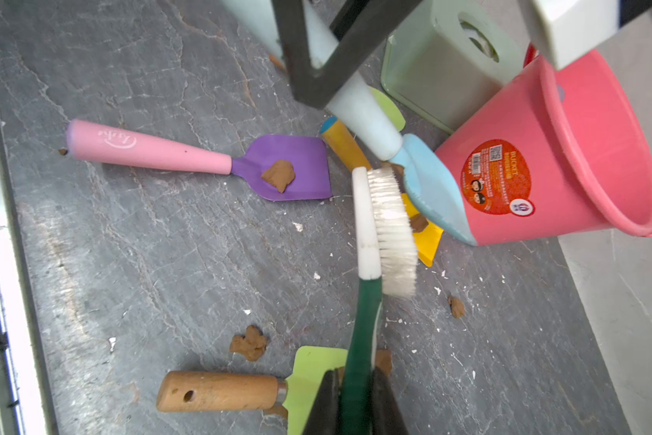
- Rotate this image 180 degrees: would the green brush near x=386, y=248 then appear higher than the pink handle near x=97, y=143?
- Yes
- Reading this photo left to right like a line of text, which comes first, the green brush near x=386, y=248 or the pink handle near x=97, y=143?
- The pink handle
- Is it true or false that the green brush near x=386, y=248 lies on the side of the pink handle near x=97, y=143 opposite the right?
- False
